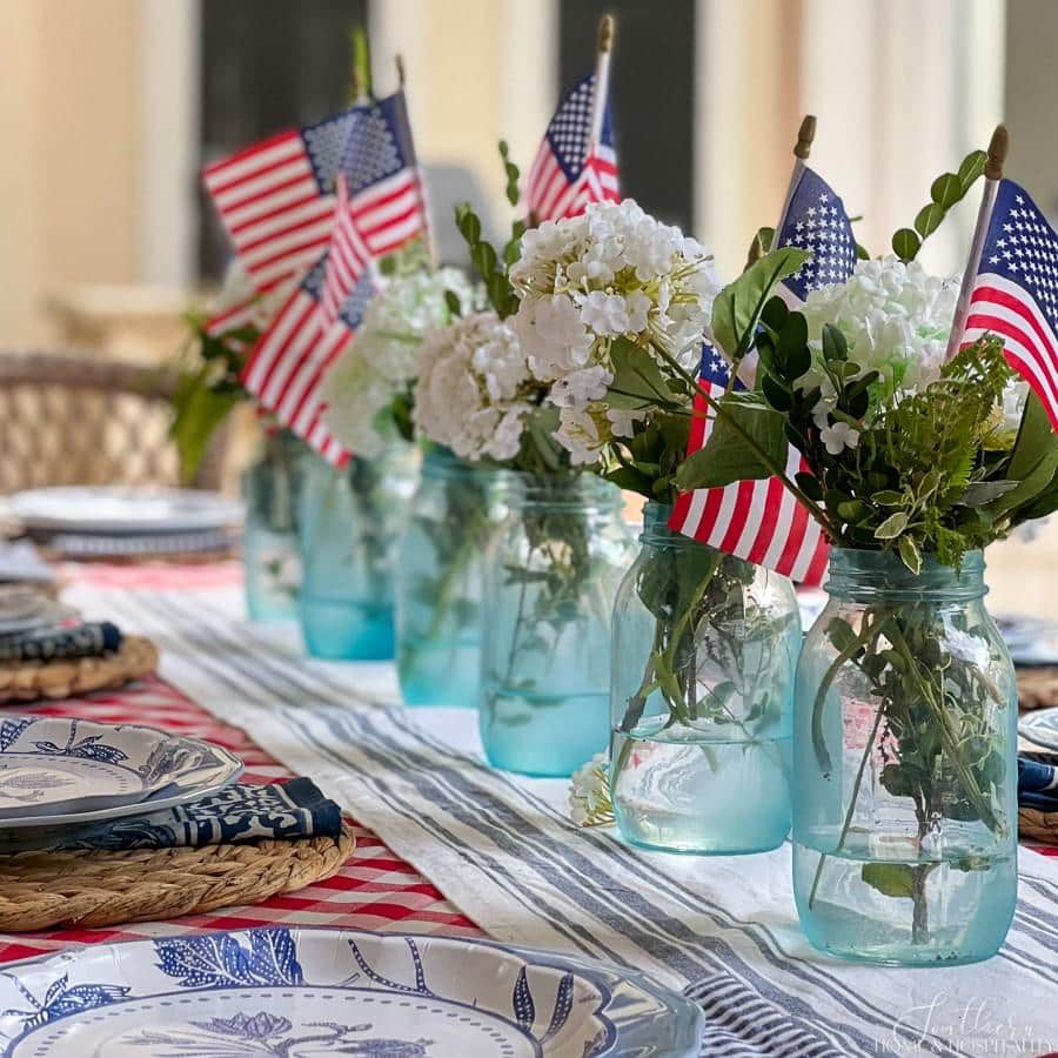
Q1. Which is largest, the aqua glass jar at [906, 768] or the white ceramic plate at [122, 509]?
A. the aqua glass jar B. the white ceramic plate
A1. B

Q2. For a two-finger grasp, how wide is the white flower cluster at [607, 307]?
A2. 0.1 metres.

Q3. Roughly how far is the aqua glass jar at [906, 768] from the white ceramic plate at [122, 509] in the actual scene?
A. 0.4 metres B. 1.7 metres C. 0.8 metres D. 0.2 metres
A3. B

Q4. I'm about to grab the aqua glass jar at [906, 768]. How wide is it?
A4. 0.1 metres.

